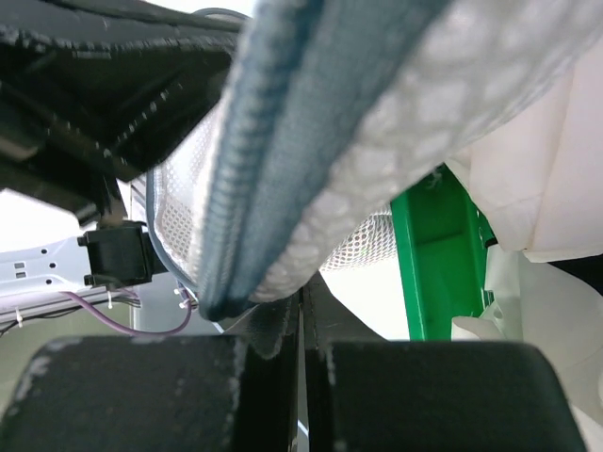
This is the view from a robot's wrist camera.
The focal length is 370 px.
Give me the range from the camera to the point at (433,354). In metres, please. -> Somewhere near 0.033 m.
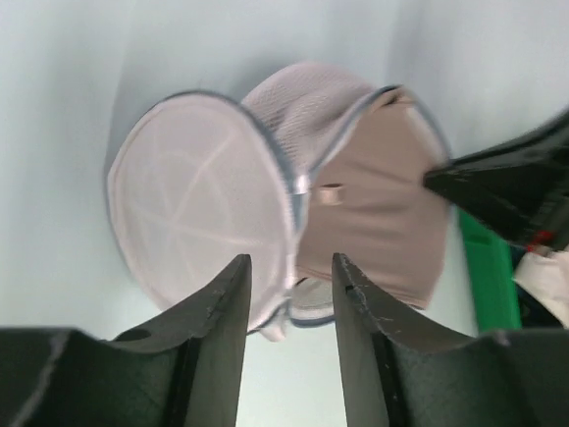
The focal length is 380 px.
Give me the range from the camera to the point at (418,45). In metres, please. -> Somewhere near 0.394 m.
